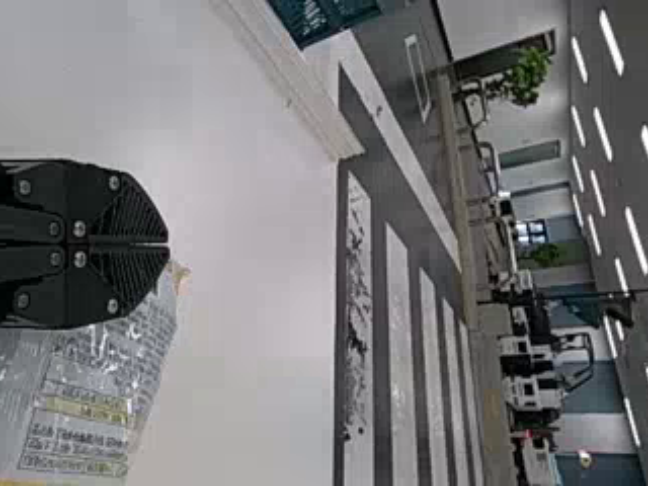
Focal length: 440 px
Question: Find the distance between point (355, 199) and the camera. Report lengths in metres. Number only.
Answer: 2.949

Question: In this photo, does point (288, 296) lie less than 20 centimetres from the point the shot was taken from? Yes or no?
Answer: No.

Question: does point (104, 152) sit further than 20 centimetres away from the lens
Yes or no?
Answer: Yes.

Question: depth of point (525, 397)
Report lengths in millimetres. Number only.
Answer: 8270

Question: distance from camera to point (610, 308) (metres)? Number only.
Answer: 5.668

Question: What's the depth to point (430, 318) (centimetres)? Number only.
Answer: 430.8

